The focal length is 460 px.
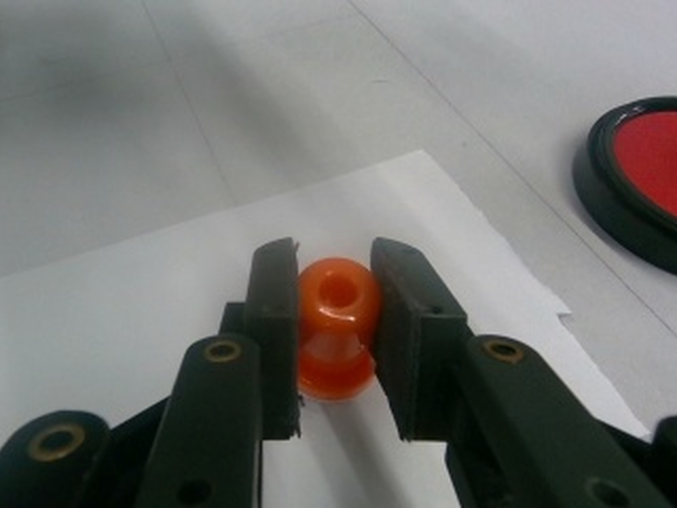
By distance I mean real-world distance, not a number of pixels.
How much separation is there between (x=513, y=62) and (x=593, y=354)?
12.9cm

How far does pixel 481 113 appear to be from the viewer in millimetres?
178

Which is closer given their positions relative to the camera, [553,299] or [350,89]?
[553,299]

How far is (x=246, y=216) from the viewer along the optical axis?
142 mm

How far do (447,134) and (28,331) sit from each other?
0.15 meters

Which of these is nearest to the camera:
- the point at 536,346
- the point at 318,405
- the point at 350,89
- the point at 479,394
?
the point at 479,394

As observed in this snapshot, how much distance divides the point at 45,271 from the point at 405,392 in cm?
11.0

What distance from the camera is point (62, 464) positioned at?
0.05 m

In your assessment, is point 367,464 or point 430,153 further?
point 430,153

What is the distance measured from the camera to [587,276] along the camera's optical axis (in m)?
0.14

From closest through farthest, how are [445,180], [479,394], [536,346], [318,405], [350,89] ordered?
[479,394]
[318,405]
[536,346]
[445,180]
[350,89]

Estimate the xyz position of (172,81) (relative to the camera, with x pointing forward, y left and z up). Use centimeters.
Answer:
(18.0, 6.7, 7.0)

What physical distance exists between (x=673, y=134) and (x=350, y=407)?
139 millimetres

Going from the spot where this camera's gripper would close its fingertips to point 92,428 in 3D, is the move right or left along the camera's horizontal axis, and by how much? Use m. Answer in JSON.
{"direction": "left", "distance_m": 0.029}

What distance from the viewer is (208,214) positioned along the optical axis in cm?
14.2

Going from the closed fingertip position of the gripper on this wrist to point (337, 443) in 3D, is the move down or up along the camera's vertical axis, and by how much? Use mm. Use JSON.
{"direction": "down", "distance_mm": 37}

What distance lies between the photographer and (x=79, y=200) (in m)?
0.14

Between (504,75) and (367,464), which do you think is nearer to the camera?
(367,464)

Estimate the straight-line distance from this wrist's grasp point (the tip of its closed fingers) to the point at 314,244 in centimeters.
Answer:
2.8

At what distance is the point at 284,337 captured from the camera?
7.2 cm

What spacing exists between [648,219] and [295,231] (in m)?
0.10

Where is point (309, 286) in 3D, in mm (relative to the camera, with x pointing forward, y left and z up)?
(88, 6, -6)

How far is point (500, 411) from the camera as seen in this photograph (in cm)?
5.7

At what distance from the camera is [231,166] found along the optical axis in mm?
155

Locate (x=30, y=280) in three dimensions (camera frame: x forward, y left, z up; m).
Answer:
(0.125, 0.089, -0.008)

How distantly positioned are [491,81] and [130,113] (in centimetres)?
14.3

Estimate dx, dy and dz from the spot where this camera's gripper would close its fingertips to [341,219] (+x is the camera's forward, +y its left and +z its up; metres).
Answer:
(0.032, -0.003, 0.017)
